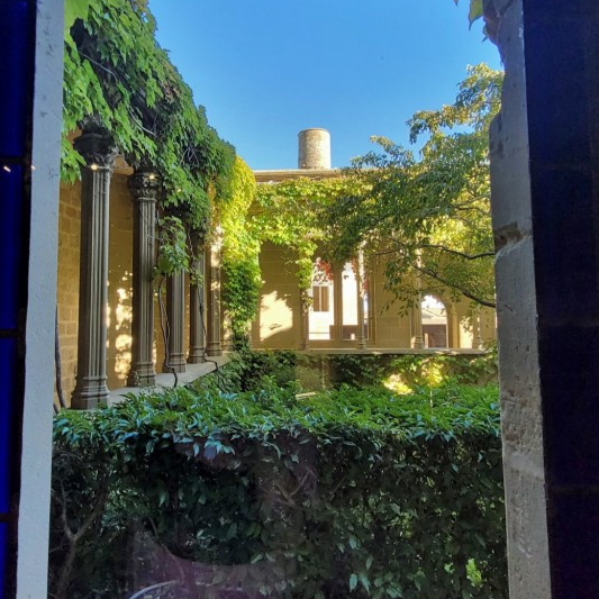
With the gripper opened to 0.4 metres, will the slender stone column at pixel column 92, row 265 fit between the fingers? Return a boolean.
true
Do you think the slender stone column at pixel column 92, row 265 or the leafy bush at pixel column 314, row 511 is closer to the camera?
leafy bush
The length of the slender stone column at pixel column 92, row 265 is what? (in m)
2.05
